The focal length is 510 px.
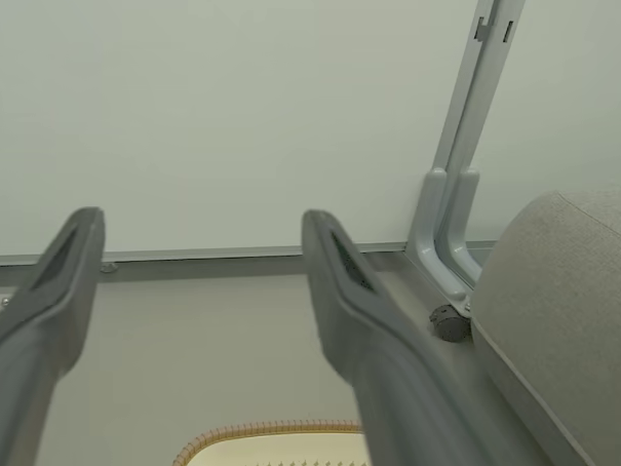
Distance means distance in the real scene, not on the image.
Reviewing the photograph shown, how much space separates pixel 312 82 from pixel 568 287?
0.438 metres

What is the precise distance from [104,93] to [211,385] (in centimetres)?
46.0

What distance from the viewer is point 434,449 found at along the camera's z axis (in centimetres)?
6.8

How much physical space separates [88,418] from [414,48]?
738mm

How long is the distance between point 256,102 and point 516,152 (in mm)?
512

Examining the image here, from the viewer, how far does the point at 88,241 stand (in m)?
0.088

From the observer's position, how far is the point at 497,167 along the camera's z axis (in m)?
1.018

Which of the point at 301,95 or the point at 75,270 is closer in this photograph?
the point at 75,270

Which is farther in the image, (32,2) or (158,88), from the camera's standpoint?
(158,88)

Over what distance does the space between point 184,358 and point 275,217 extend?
0.967 feet

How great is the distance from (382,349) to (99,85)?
715mm

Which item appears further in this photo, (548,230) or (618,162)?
(618,162)

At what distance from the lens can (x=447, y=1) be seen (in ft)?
2.679

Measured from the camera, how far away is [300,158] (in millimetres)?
863

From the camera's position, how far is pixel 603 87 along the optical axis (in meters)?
1.004

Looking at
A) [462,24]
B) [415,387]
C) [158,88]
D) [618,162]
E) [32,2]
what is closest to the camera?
[415,387]

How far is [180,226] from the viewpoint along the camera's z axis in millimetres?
848

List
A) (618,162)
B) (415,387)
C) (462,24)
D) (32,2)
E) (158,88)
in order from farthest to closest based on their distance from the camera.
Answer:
(618,162), (462,24), (158,88), (32,2), (415,387)

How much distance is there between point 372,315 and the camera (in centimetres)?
8.5

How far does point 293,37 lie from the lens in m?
0.754

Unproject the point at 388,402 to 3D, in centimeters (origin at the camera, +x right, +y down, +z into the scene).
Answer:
(1.0, 2.4, 7.6)

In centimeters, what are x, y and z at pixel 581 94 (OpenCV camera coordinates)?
(47.3, -24.8, 99.6)

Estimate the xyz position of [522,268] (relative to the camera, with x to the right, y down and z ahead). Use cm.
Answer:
(26.2, 4.3, 71.3)
